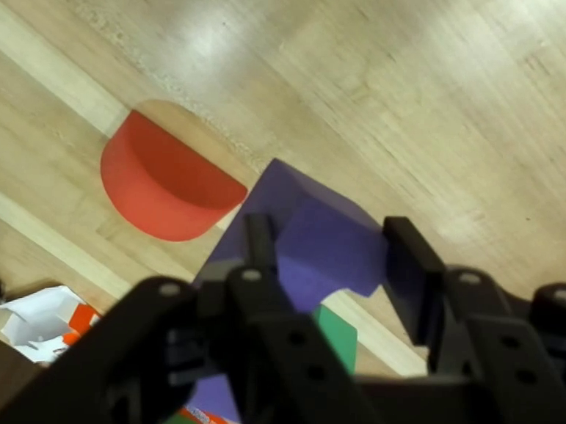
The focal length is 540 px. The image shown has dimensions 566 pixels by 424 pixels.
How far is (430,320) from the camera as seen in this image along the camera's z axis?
14.0 centimetres

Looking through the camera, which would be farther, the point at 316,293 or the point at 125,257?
the point at 125,257

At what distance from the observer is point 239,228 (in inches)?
6.43

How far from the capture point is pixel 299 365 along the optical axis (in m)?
0.09

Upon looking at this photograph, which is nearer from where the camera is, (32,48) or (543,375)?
(543,375)

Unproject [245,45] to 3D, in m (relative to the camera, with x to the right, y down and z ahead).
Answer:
(-0.018, -0.078, 0.247)

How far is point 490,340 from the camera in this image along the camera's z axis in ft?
0.33

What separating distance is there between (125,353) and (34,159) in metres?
0.27

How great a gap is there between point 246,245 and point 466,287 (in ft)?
0.18

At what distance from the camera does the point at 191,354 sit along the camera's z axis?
0.11m

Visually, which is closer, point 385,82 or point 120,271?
point 385,82

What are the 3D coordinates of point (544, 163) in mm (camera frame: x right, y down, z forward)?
(123, -24, 268)

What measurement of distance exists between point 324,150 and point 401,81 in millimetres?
54

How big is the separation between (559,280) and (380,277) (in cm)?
19.7

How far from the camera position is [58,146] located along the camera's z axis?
31.2 centimetres

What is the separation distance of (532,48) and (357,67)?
0.07 meters

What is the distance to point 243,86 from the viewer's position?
26.3 cm

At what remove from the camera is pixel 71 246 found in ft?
1.24

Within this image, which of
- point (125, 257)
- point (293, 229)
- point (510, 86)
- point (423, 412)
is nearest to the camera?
point (423, 412)

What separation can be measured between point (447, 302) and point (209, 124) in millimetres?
187

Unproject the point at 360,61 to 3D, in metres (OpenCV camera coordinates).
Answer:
(0.034, -0.068, 0.245)

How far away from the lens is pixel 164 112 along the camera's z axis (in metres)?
0.28

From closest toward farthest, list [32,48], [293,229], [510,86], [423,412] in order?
[423,412] < [293,229] < [510,86] < [32,48]
